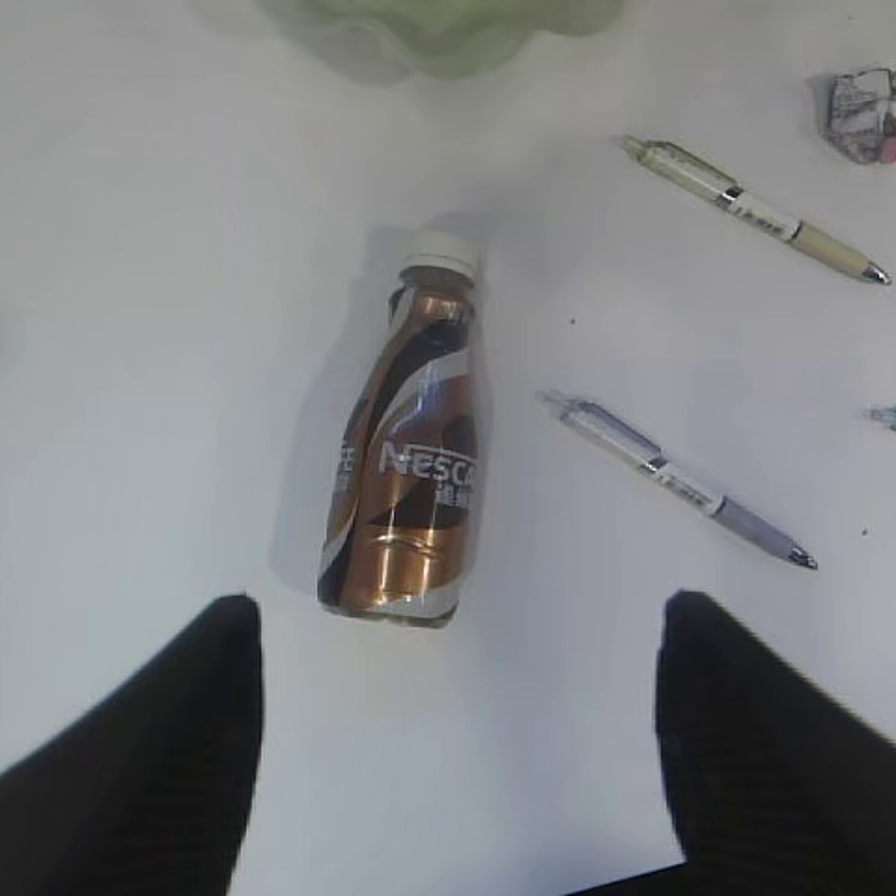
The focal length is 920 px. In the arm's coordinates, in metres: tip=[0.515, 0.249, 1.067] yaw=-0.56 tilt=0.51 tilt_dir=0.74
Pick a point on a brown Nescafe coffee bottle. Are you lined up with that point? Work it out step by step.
Brown Nescafe coffee bottle: at (392, 560)
Spot straight below the gripper: (365, 570)
Error right in the image ≈ 0.011 m
Error up in the image ≈ 0.003 m
Image right, in the arm's axes = (cos(yaw), sin(yaw)) = (cos(-0.56), sin(-0.56)) = (0.847, -0.531)
Image up, in the arm's axes = (-sin(yaw), cos(yaw)) = (0.531, 0.847)
Move = error right * image right + error up * image up = 0.011 * (0.847, -0.531) + 0.003 * (0.531, 0.847) = (0.011, -0.003) m
New position = tip + move = (0.515, 0.249) + (0.011, -0.003) = (0.526, 0.246) m
Distance to move = sqrt(0.011^2 + (-0.003)^2) = 0.011 m
Lined up (within 0.02 m)? 0.011 < 0.02, so yes
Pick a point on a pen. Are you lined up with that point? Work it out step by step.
Pen: at (665, 159)
Spot straight below the gripper: (365, 570)
Error right in the image ≈ 0.143 m
Error up in the image ≈ 0.191 m
Image right, in the arm's axes = (cos(yaw), sin(yaw)) = (cos(-0.56), sin(-0.56)) = (0.847, -0.531)
Image up, in the arm's axes = (-sin(yaw), cos(yaw)) = (0.531, 0.847)
Move = error right * image right + error up * image up = 0.143 * (0.847, -0.531) + 0.191 * (0.531, 0.847) = (0.223, 0.086) m
New position = tip + move = (0.515, 0.249) + (0.223, 0.086) = (0.738, 0.335) m
Distance to move = sqrt(0.223^2 + 0.086^2) = 0.239 m
Lined up (within 0.02 m)? 0.239 >= 0.02, so no
